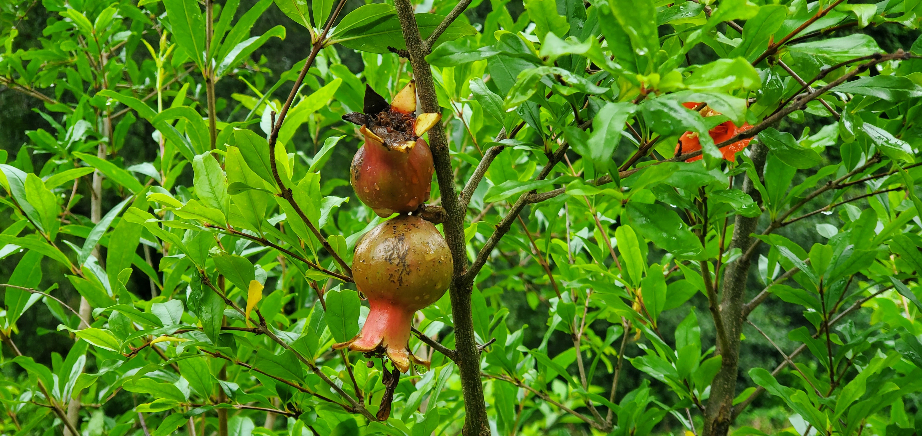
Could you estimate how far the pomegranate at (397, 283) is from the camera? Around 42.1 cm.
Tell me how far into the scene the pomegranate crown at (393, 119) sits, measured from the camera. Looks like 43.5 cm.
Where along the depth axis is pixel (253, 174), counting from the camera? Roughly 45.8 cm from the viewpoint.
How far is pixel (409, 253) from where the picture was taken? 42.2 cm or so.
